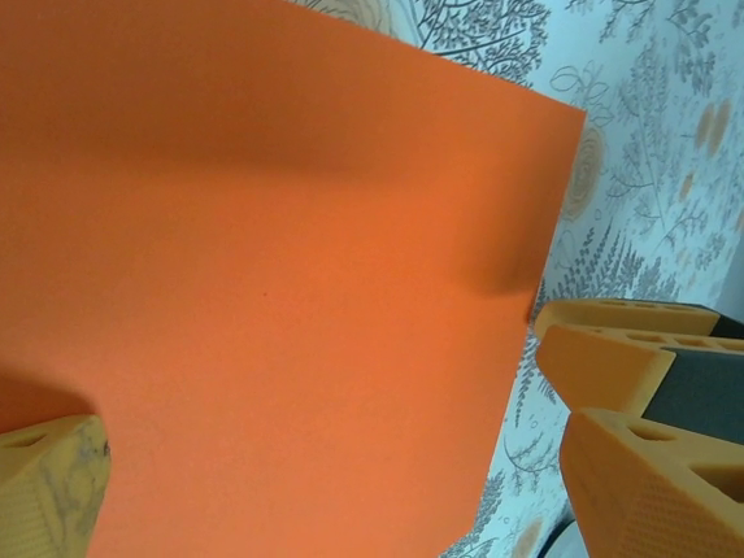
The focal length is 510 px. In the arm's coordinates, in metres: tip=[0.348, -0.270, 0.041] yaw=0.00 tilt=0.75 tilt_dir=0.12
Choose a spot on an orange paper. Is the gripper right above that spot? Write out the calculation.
Orange paper: at (269, 219)
Where the gripper would land: (241, 369)
Gap right in the picture ≈ 0.009 m
Gap up in the picture ≈ 0.033 m
Picture right, in the arm's axes = (cos(yaw), sin(yaw)) = (cos(0.00), sin(0.00)) = (1.000, 0.000)
Picture up, in the arm's axes = (-sin(yaw), cos(yaw)) = (0.000, 1.000)
Move = gap right * picture right + gap up * picture up = 0.009 * (1.000, 0.000) + 0.033 * (0.000, 1.000) = (0.009, 0.033) m
Goal = tip + move = (0.348, -0.270) + (0.009, 0.033) = (0.357, -0.237) m
Length of the move = sqrt(0.009^2 + 0.033^2) = 0.034 m
Lined up (within 0.02 m)? 0.034 >= 0.02, so no
